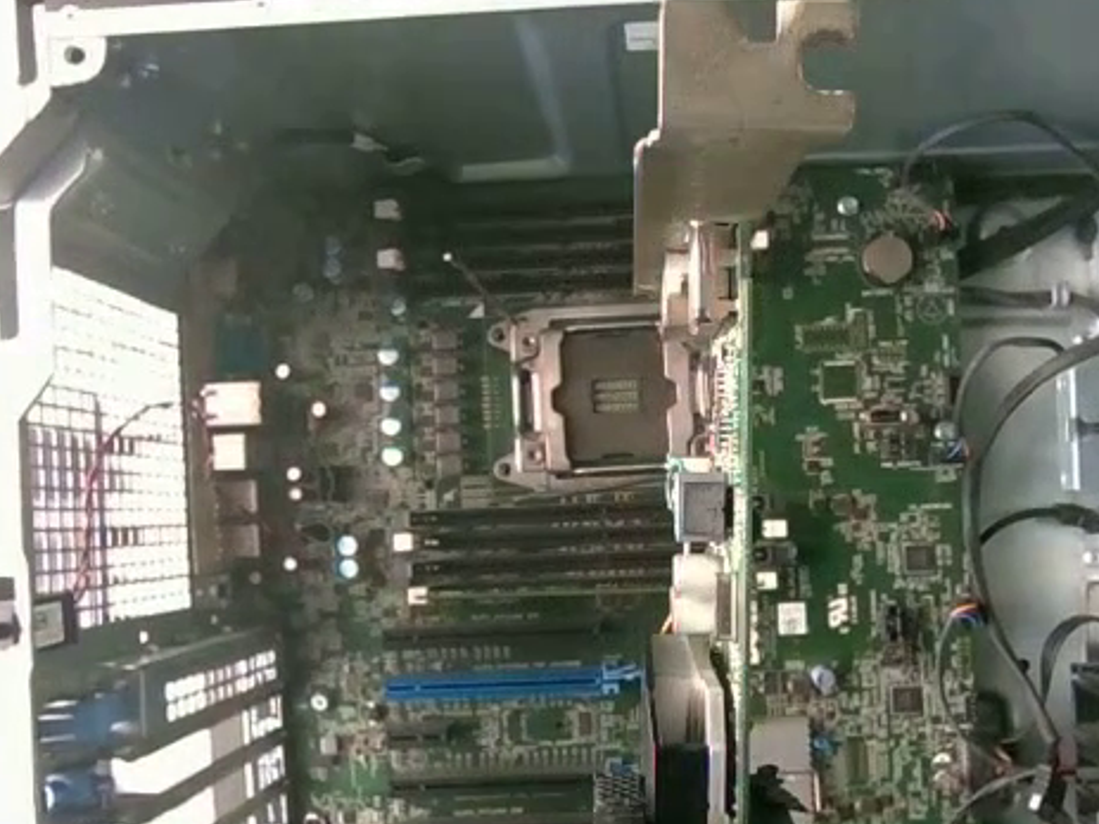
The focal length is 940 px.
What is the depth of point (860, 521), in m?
0.385
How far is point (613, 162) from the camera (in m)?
0.373
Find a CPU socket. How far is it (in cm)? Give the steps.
Position in the image: (601, 400)
Edges: (593, 307), (599, 488)
Apparent span = √((599 - 593)² + (488 - 307)²) = 181 px
Actual span ≈ 7.4 cm
Depth = focal length × actual span / apparent span = 940 × 7.4 / 181 = 38.4 cm
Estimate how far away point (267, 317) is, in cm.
39.0
